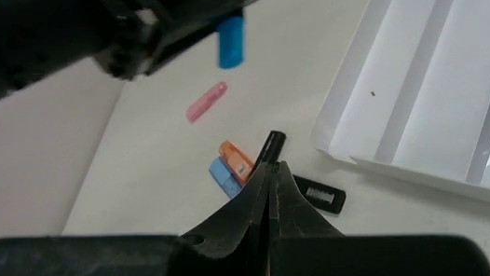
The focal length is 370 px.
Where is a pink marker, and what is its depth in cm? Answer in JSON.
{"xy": [208, 100], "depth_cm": 59.3}
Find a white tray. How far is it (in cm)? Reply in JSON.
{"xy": [423, 107], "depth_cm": 35.4}
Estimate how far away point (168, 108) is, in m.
0.685
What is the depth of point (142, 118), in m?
0.735
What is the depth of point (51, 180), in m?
0.730
